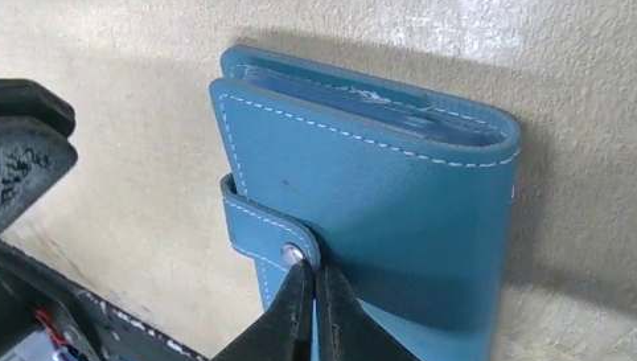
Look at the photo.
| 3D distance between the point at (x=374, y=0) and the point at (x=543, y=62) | 4 centimetres. |
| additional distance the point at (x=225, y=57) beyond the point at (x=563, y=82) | 5 centimetres. |
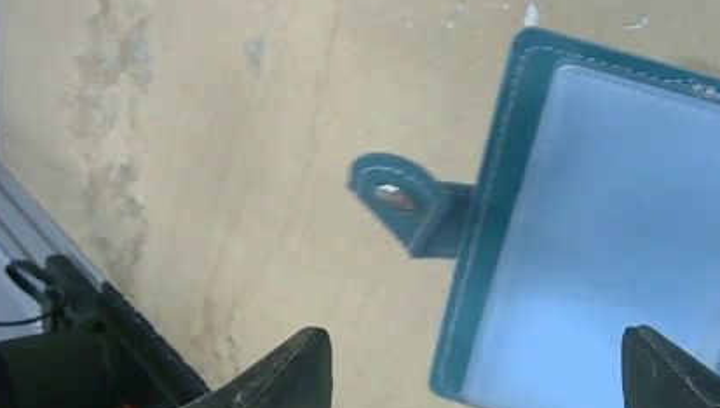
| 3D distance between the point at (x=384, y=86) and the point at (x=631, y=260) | 13 centimetres. |
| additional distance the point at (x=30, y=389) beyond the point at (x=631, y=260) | 26 centimetres. |
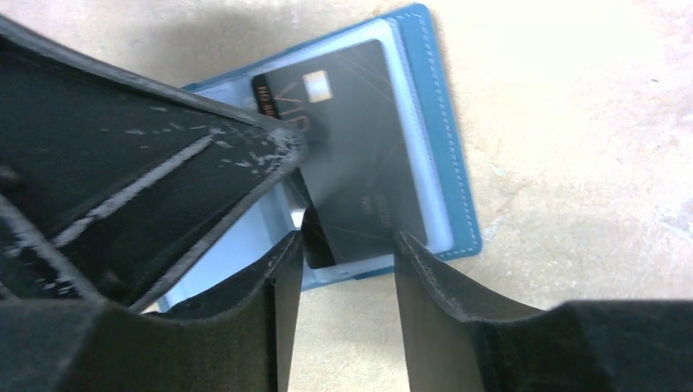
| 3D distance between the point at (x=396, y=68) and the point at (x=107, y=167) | 10 centimetres. |
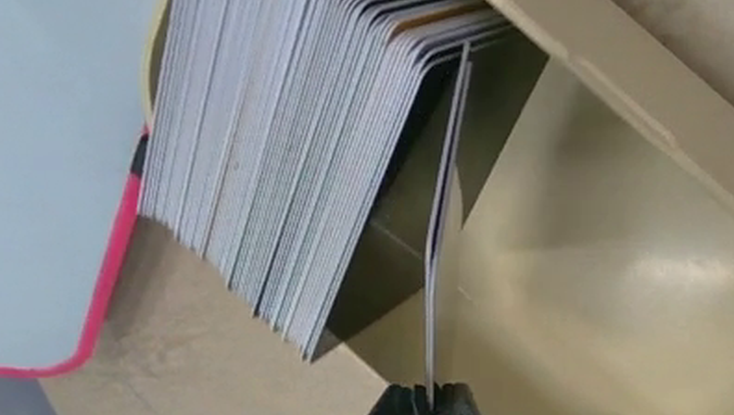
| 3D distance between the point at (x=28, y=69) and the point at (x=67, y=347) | 13 centimetres. |
